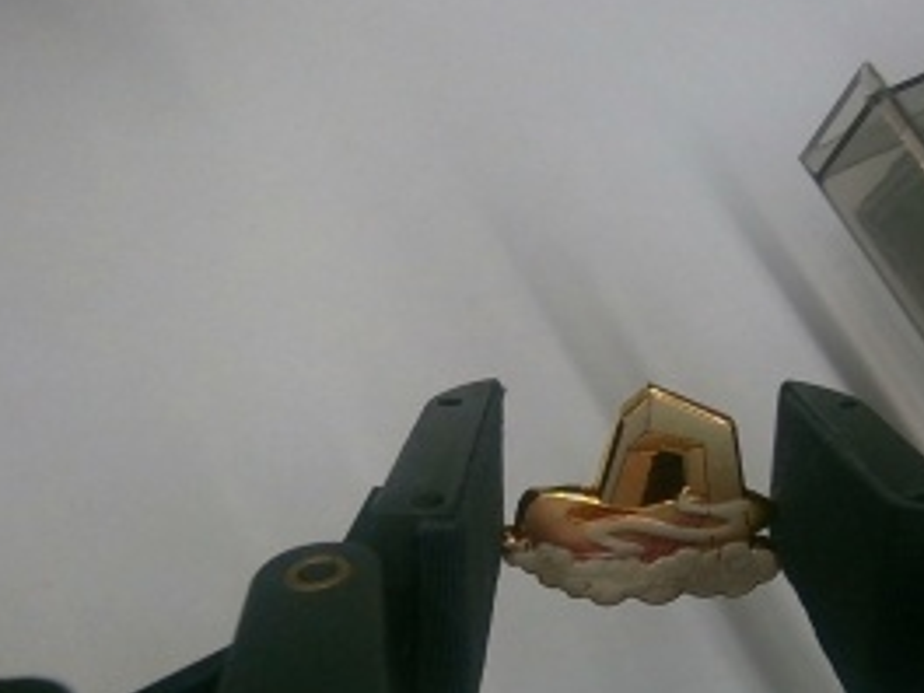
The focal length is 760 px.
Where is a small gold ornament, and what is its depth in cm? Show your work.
Location: (645, 537)
Edges: (521, 511), (743, 484)
Size in pixels = √((743 - 521)² + (511 - 484)²) = 224 px
Actual size ≈ 2.8 cm
Depth = focal length · actual size / size in pixels = 760 · 2.8 / 224 = 9.5 cm
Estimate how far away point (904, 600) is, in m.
0.072
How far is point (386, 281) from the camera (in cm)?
21.4
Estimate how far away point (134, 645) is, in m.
0.174
